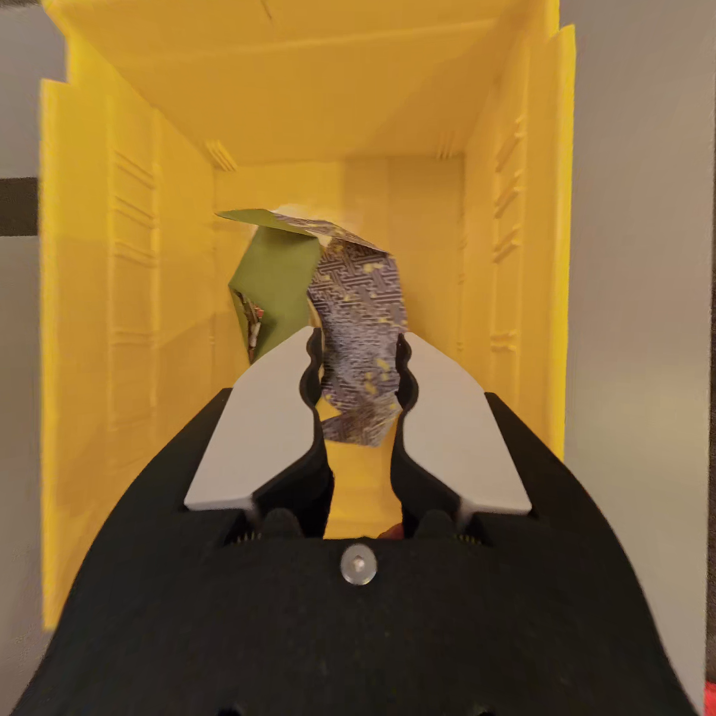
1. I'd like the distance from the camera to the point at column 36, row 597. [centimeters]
25.2
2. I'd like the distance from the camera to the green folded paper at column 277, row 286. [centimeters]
21.8
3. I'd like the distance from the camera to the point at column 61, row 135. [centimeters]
13.2
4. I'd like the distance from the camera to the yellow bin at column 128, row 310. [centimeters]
16.4
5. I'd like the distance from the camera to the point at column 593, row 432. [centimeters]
20.1
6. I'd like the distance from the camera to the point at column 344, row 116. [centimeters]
17.8
